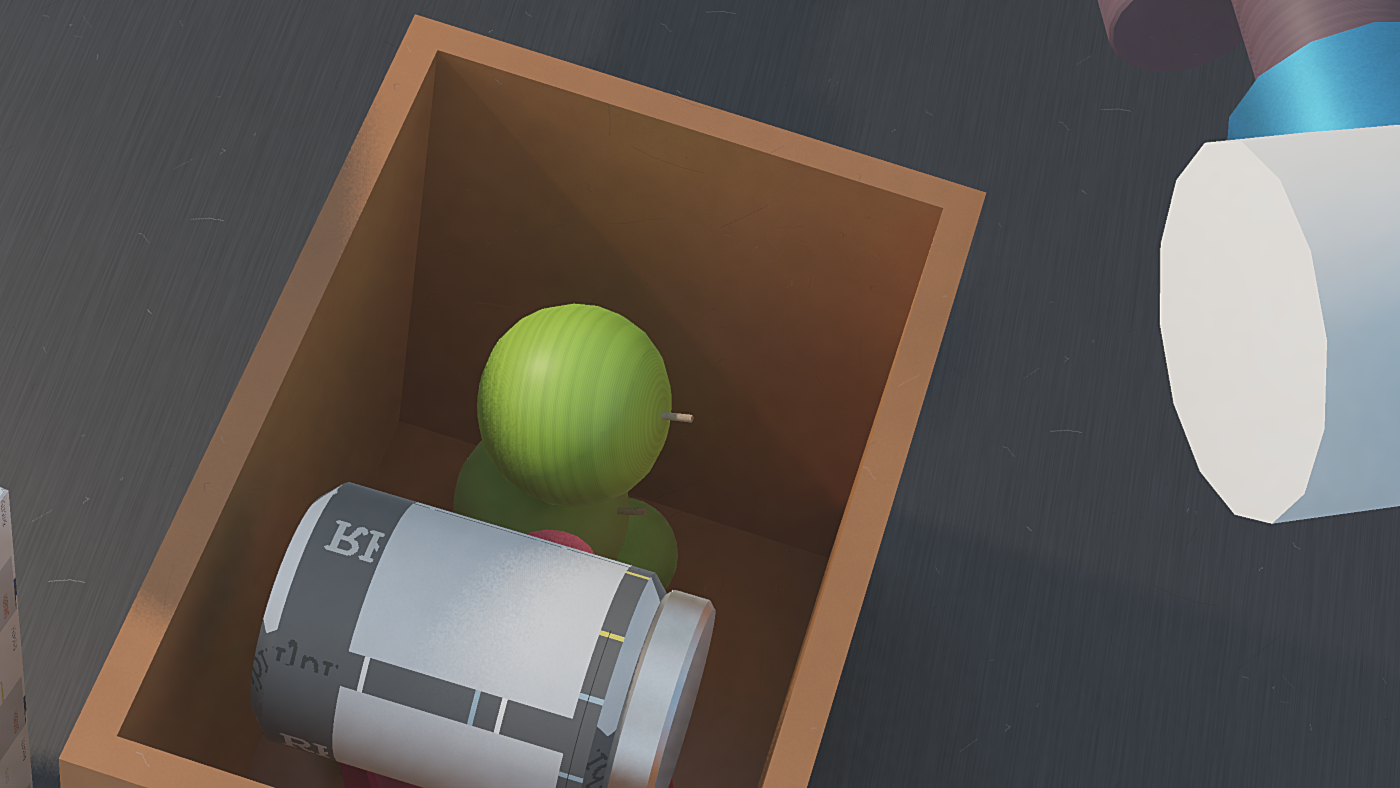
Question: Relative to the jar seen at (x=473, y=652), how far back does point (x=960, y=325) sit?
Answer: 38.5 cm

Question: Along the viewing direction, how far away is point (x=1071, y=311)?
Answer: 126.6 cm

Question: i need the depth for point (x=379, y=298)
Answer: 104.9 cm

Question: Which object has the greater depth, point (x=761, y=718) or point (x=541, y=14)?
Answer: Point (x=541, y=14)

Question: Is the separation between point (x=389, y=105) and the camera under 200 cm?
Answer: Yes

